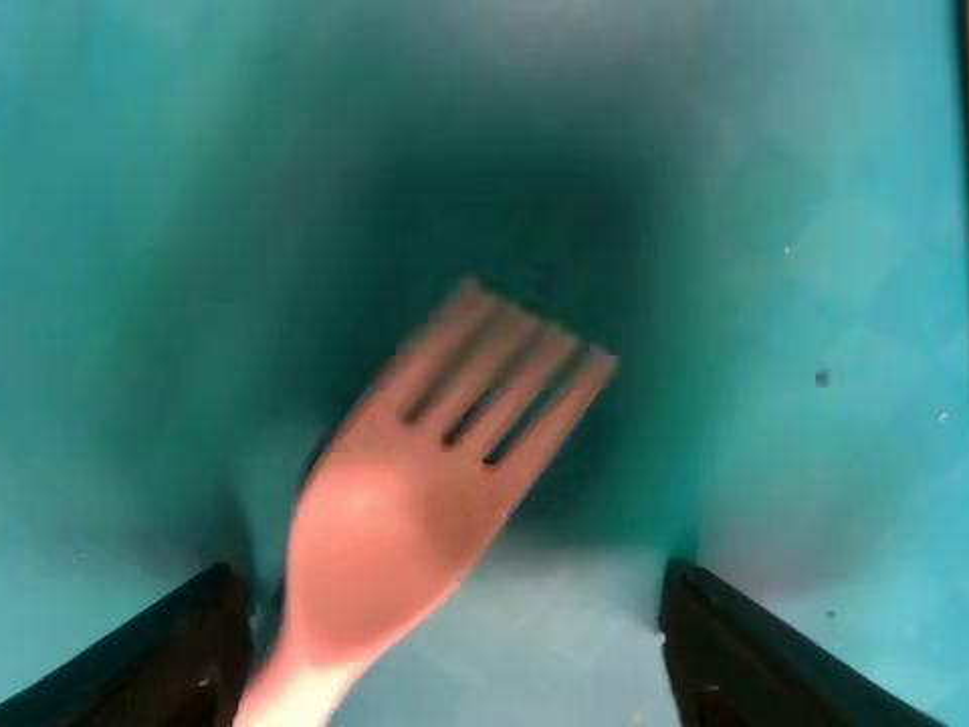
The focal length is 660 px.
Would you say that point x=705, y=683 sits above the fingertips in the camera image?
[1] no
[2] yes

1

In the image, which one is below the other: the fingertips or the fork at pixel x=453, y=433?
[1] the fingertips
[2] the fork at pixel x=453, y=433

1

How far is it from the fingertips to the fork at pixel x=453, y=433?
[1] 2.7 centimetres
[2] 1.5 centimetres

1

